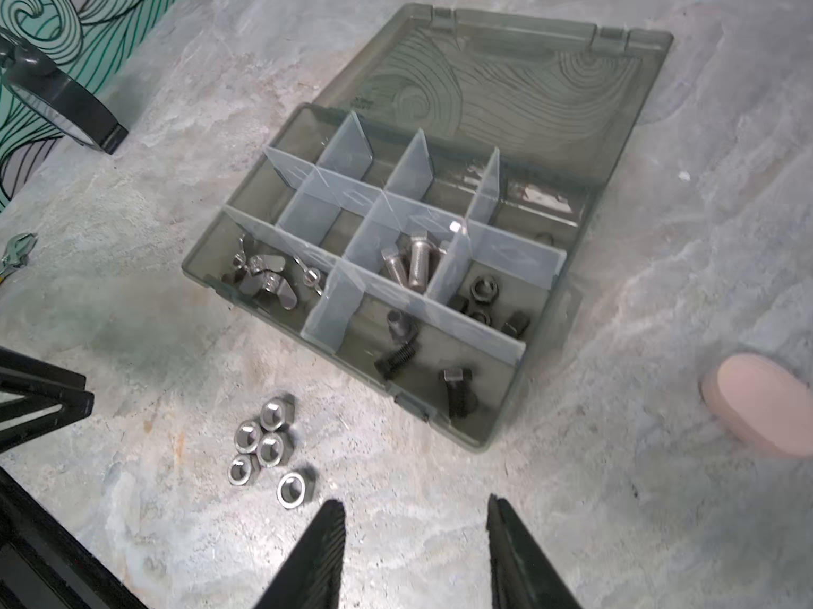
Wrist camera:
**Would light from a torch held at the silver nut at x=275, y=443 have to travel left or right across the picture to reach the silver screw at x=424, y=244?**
Right

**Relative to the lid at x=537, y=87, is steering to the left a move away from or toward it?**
Away from

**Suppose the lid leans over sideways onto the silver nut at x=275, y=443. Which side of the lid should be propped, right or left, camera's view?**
Left

